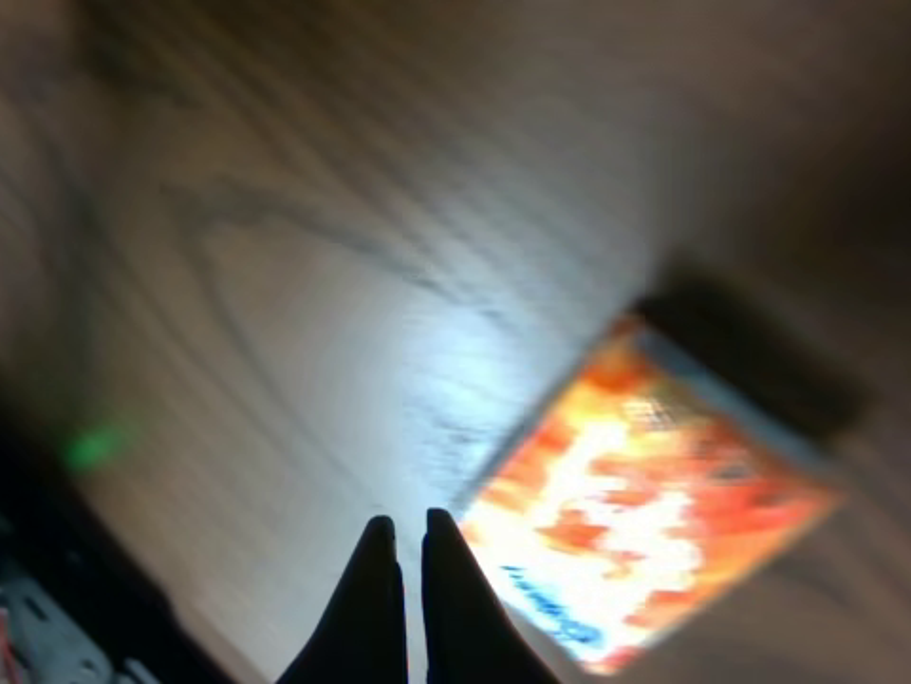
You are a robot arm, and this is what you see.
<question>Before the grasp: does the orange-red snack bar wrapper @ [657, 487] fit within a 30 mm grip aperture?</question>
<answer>No.</answer>
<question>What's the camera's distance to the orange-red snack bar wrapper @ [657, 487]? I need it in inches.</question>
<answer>5.2</answer>
